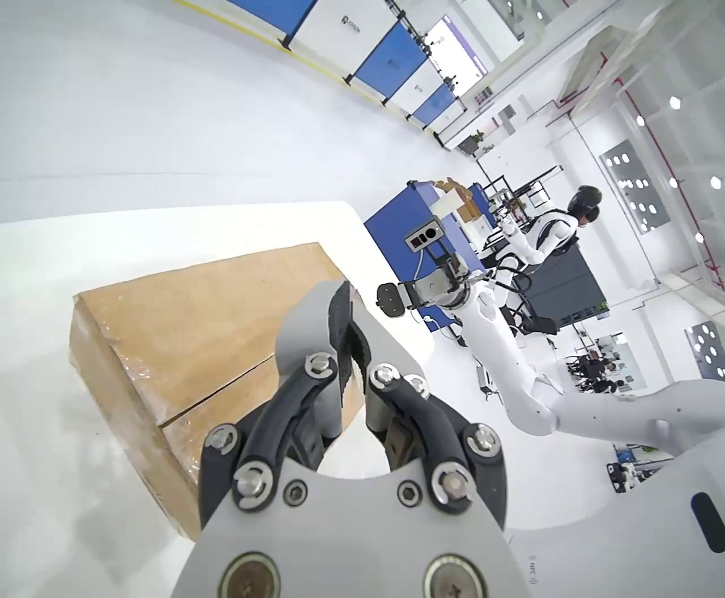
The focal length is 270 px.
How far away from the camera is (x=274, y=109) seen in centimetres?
219.7

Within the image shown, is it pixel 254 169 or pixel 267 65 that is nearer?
pixel 254 169

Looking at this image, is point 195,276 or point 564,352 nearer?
point 195,276

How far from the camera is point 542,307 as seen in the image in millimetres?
4615

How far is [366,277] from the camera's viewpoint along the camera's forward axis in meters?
0.81

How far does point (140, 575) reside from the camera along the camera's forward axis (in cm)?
24.4

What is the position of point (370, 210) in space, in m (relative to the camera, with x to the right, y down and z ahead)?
(0.184, -0.921, 2.658)

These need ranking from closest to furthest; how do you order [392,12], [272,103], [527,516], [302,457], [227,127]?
[302,457]
[227,127]
[272,103]
[527,516]
[392,12]

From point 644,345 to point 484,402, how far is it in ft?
16.30

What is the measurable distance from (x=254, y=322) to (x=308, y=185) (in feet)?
6.58

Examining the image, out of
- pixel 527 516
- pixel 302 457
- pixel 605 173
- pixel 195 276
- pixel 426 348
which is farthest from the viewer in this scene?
pixel 605 173

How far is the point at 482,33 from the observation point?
4285mm

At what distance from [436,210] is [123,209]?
4.160 ft

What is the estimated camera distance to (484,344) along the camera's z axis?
532mm

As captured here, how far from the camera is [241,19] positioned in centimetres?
244.7

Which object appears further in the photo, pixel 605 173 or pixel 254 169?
pixel 605 173

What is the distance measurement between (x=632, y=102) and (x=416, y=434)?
7994 millimetres

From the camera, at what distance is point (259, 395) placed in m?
0.26

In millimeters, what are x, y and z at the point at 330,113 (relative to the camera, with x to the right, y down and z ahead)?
(-241, -2198, 3046)

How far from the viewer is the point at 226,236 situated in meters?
0.51

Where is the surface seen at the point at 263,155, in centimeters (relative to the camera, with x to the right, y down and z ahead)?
(-60.0, -101.5, 181.0)

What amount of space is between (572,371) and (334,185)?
6.59 m

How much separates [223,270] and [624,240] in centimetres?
730.9
